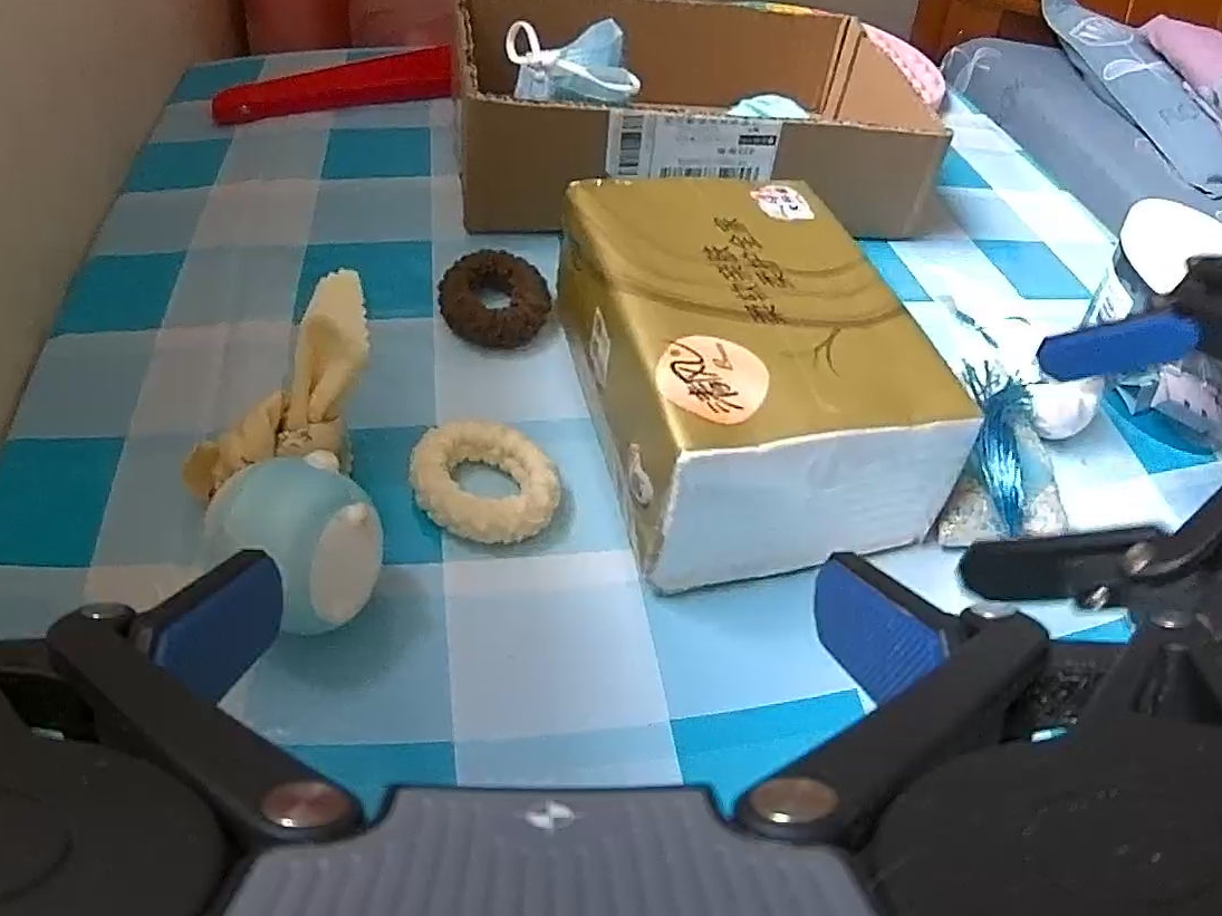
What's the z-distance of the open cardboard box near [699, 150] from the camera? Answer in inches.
13

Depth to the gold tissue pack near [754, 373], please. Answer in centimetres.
21

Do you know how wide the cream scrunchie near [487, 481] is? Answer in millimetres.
46

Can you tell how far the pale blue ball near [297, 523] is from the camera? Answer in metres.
0.19

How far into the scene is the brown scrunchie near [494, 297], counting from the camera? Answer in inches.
13

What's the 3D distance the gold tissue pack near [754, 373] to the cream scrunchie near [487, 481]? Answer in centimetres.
9

